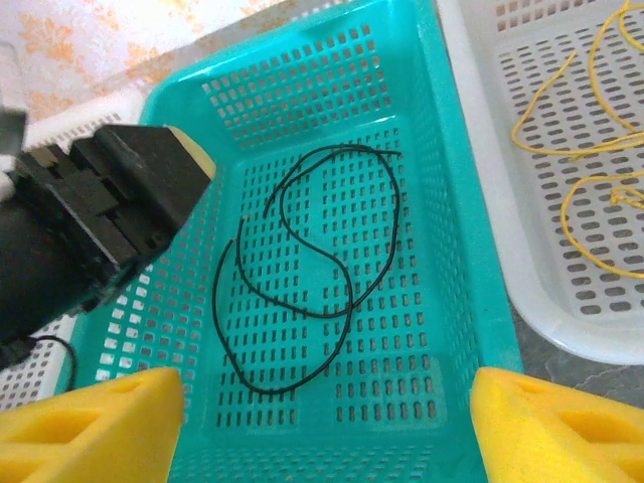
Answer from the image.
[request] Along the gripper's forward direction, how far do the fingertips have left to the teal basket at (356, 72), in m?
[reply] Roughly 0.311 metres ahead of the tips.
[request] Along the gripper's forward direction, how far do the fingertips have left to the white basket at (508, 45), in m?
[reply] Roughly 0.336 metres ahead of the tips.
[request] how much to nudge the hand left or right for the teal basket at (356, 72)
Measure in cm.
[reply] Approximately 2.7 centimetres to the right.
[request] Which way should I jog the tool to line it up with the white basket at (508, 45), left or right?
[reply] That's right.
